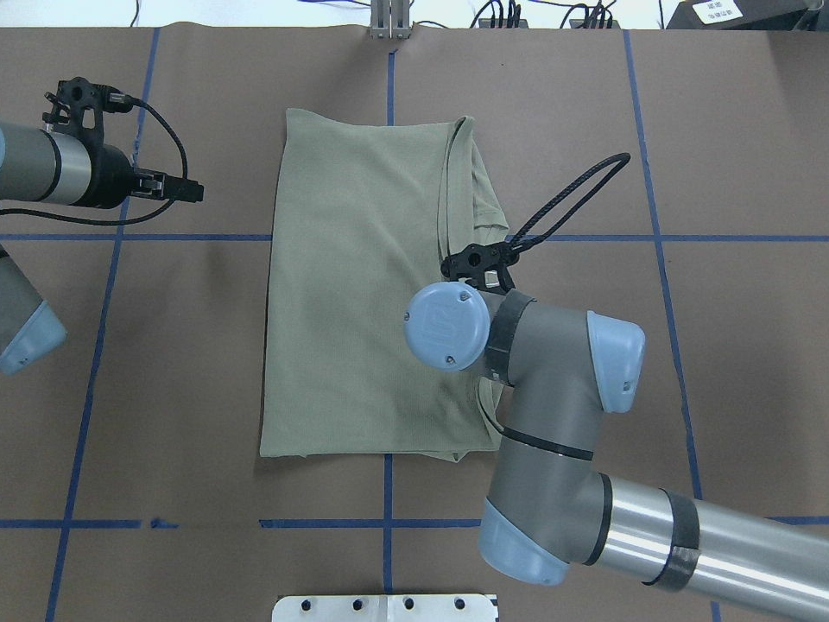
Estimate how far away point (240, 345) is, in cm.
83.7
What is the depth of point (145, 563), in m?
0.739
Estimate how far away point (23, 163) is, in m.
0.567
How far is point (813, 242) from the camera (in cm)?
90.1
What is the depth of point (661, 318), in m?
0.858
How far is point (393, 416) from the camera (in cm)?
78.7
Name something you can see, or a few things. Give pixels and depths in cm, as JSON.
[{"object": "aluminium frame post", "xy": [389, 19], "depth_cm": 99.1}]
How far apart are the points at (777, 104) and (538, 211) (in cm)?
45.2
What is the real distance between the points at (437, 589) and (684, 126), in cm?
79.6
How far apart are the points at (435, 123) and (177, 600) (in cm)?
75.6
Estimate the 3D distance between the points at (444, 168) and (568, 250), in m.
0.228
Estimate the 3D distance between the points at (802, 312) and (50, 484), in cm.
104.4
